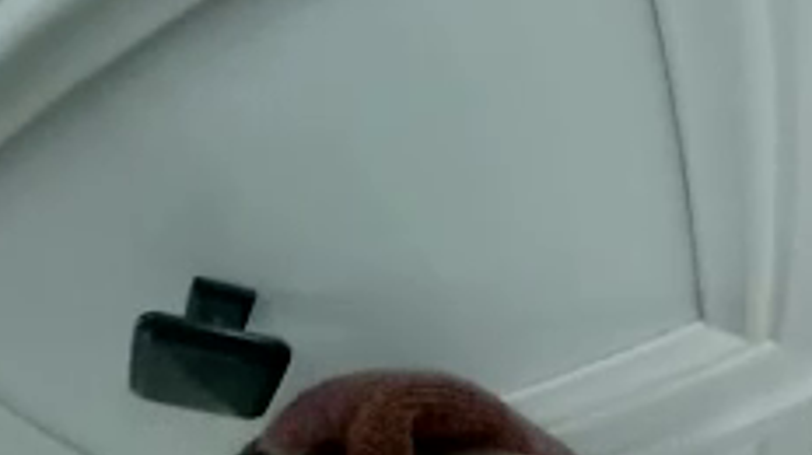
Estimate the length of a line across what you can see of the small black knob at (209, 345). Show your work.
Real size ≈ 3.3 cm
Edges: (134, 330), (288, 361)
Size in pixels = √((288 − 134)² + (361 − 330)²) = 157 px
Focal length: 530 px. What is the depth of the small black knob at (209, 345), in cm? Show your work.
Depth = focal length × real size / size in pixels = 530 × 3.3 / 157 = 11.1 cm
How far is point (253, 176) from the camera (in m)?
0.086
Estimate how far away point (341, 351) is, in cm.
11.4
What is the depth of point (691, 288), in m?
0.106
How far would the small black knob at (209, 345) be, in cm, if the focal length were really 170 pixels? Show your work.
Depth = focal length × real size / size in pixels = 170 × 3.3 / 157 = 3.6 cm
